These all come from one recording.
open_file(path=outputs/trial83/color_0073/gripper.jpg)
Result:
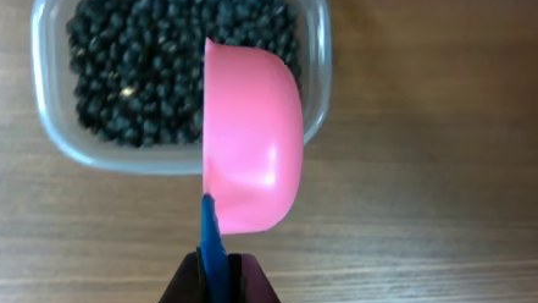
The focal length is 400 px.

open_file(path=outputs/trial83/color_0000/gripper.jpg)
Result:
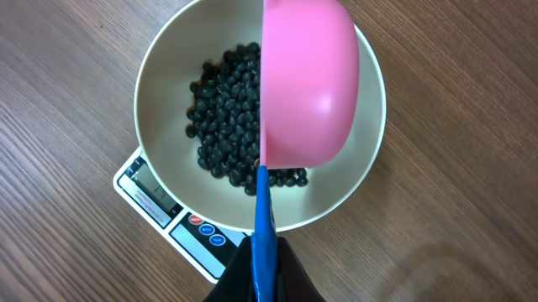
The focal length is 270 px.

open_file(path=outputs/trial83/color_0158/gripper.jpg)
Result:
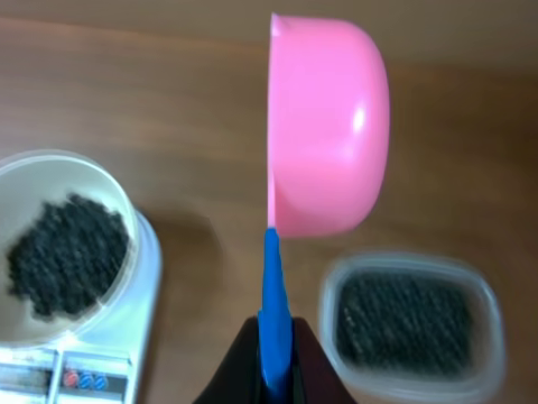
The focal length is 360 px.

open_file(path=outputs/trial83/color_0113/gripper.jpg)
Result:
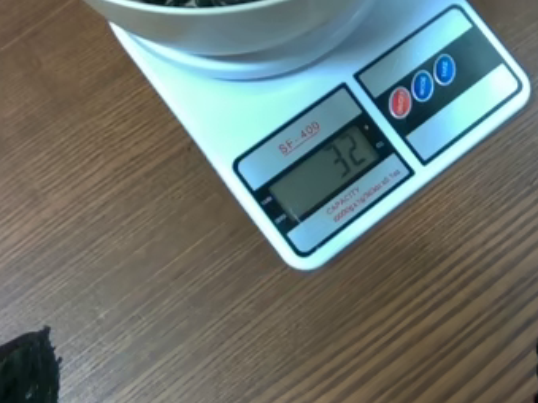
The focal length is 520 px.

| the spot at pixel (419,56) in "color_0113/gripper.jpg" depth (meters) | 0.25 |
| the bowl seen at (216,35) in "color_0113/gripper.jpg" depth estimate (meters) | 0.18 |
